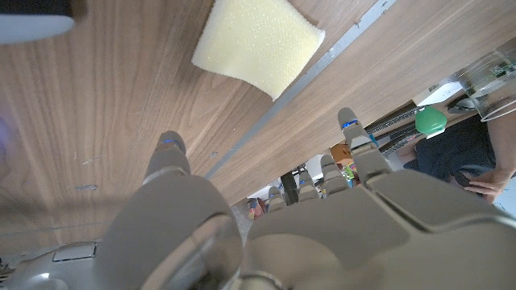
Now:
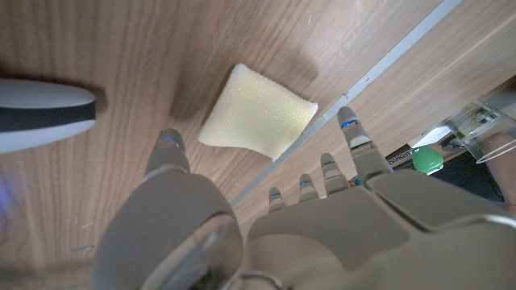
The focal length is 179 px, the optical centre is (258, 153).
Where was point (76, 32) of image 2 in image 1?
out of view
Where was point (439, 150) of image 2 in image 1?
[444, 111]
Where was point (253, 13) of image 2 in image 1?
out of view
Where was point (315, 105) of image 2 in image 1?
[322, 33]
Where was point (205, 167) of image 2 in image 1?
[201, 105]
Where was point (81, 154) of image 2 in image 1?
[66, 74]
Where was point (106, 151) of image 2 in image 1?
[94, 74]
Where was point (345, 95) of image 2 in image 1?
[357, 24]
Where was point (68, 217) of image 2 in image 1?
[67, 152]
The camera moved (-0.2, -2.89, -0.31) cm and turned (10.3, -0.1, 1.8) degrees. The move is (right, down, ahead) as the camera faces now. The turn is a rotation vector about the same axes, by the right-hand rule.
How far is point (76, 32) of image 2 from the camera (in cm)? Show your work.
Match in image 1: out of view, so can't triangulate
Depth by eye ≈ 10.1 cm
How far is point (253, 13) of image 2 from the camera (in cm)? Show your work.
Match in image 1: out of view, so can't triangulate
Depth by eye ≈ 11.9 cm
